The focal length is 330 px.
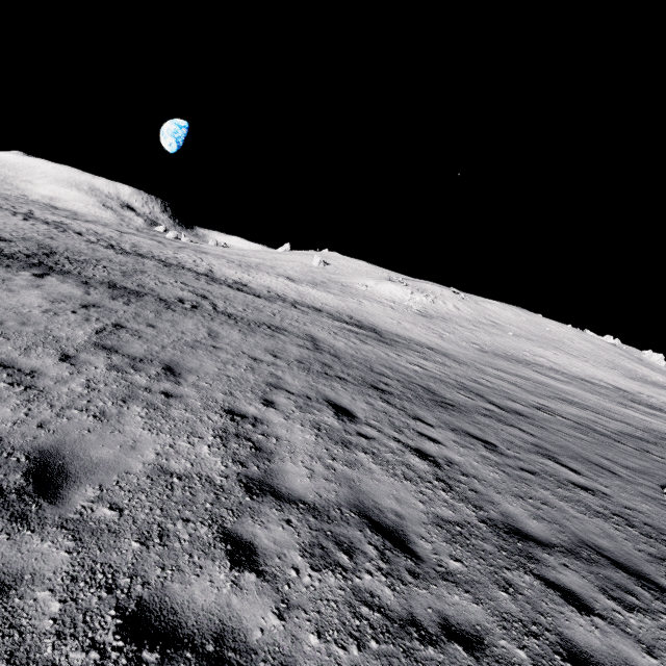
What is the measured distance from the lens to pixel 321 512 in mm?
4480

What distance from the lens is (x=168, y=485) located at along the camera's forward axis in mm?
4176

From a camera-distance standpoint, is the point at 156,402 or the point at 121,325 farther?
the point at 121,325

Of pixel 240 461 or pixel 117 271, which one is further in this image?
pixel 117 271

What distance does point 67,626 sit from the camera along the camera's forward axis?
243cm

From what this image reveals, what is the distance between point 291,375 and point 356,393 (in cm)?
202

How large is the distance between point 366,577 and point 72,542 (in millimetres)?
2919

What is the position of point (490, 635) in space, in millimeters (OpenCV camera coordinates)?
(1575, 3020, 3326)

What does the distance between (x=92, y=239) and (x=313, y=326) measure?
2785 centimetres

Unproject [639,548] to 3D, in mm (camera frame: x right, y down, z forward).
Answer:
(5446, 3837, 5918)

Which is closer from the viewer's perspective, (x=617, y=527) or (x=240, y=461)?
(x=240, y=461)

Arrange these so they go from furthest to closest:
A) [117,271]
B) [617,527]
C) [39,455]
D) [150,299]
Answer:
[117,271] → [150,299] → [617,527] → [39,455]

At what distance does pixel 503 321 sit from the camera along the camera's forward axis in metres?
54.9

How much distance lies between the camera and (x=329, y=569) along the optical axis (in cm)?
358

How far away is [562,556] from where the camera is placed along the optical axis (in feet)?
16.5

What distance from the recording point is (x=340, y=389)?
1000 centimetres

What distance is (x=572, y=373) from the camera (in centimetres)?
3550

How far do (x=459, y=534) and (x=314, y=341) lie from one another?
460 inches

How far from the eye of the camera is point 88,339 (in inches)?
321

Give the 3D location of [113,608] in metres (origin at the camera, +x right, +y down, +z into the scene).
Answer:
(-1.73, 2.17, 2.63)

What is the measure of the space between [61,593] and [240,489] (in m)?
2.06

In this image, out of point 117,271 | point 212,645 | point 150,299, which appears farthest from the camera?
point 117,271

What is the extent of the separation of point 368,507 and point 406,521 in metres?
0.56
